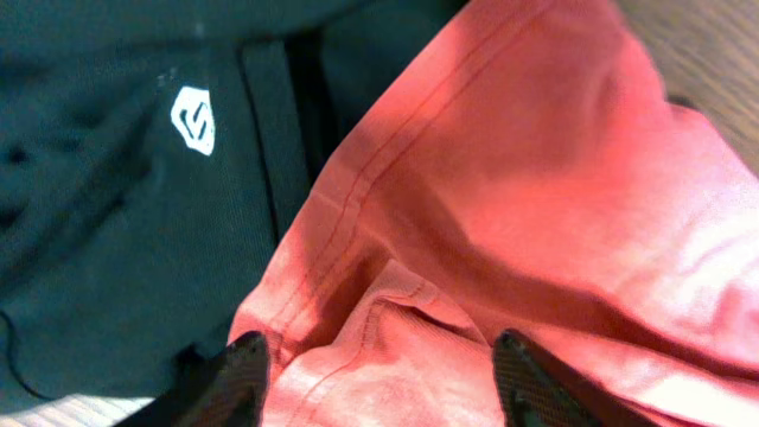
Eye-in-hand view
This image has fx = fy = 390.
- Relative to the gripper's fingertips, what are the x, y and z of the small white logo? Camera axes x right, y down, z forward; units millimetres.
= (-57, -65, 21)
